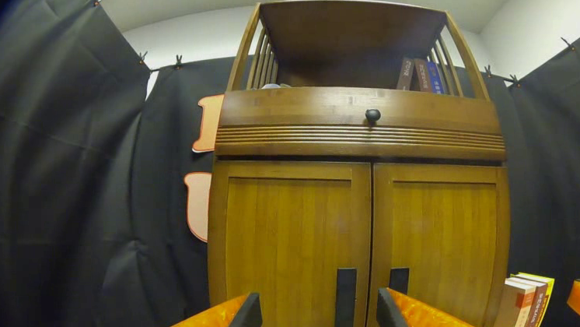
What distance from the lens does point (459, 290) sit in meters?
0.31

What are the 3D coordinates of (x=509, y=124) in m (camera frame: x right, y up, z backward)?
(1.089, 0.255, -0.877)

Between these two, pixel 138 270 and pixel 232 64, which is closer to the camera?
pixel 138 270

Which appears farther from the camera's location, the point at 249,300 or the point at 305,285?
the point at 305,285

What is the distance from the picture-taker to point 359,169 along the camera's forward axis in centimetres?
39.8

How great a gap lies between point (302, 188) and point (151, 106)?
42.97 inches

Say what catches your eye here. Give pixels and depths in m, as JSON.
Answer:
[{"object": "shoe cabinet", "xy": [360, 209], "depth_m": 0.379}]

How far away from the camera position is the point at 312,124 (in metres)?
0.43

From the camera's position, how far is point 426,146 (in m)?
0.38

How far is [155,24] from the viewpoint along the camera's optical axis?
2.03m

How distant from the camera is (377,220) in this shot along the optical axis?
0.37 m

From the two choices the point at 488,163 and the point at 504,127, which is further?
the point at 504,127

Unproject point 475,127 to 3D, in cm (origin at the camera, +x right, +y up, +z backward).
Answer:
(34.7, 8.7, -37.3)

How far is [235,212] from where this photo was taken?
405 millimetres

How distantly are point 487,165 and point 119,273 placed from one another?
1.26m

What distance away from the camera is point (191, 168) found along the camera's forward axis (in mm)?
1000

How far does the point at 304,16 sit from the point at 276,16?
0.09 meters

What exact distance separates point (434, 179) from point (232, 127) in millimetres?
375
